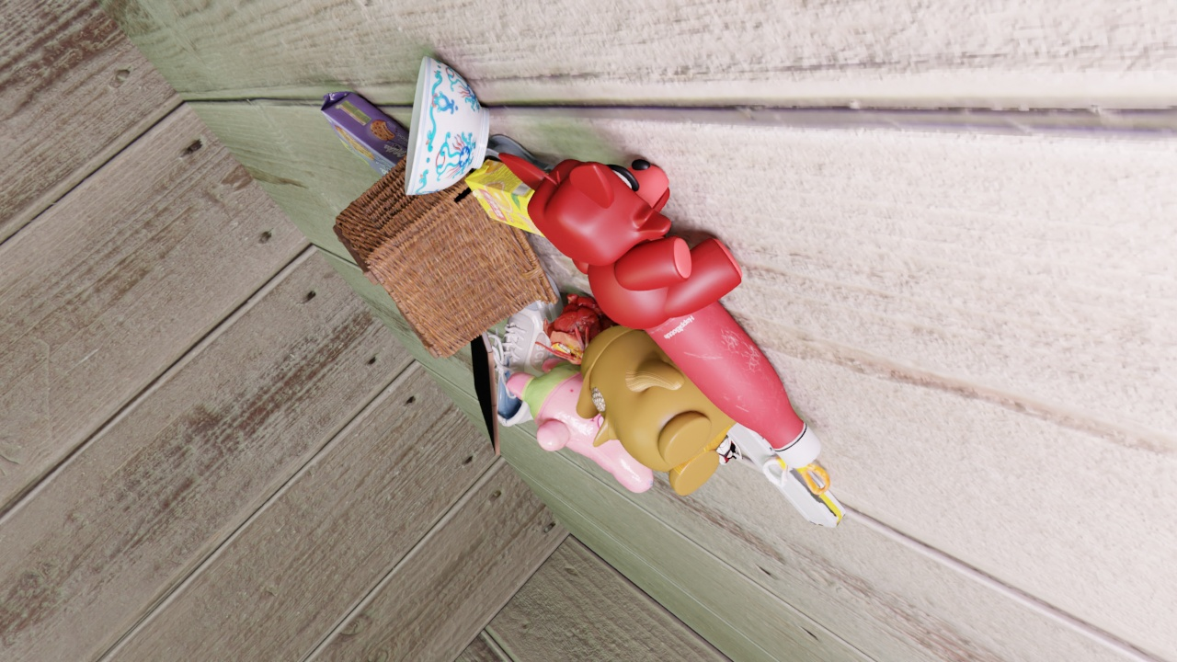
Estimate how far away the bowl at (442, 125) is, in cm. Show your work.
Edges: (430, 56), (415, 195)
True size across the line of sight: about 14.9 cm
Size in the image = sqrt((430 - 415)^2 + (195 - 56)^2) = 140 px
Focal length: about 840 px
Depth = focal length * true size / size in the image = 840 * 14.9 / 140 = 89.4 cm
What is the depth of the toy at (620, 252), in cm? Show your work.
Edges: (503, 154), (648, 329)
True size across the line of sight: about 19.9 cm
Size in the image = sqrt((648 - 503)^2 + (329 - 154)^2) = 227 px
Depth = focal length * true size / size in the image = 840 * 19.9 / 227 = 73.6 cm
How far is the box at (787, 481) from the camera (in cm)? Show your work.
Edges: (726, 435), (844, 515)
True size across the line of sight: about 17.2 cm
Size in the image = sqrt((844 - 726)^2 + (515 - 435)^2) = 143 px
Depth = focal length * true size / size in the image = 840 * 17.2 / 143 = 101.0 cm
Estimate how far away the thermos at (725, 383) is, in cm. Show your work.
Edges: (681, 316), (811, 462)
True size across the line of sight: about 19.8 cm
Size in the image = sqrt((811 - 681)^2 + (462 - 316)^2) = 195 px
Depth = focal length * true size / size in the image = 840 * 19.8 / 195 = 85.3 cm
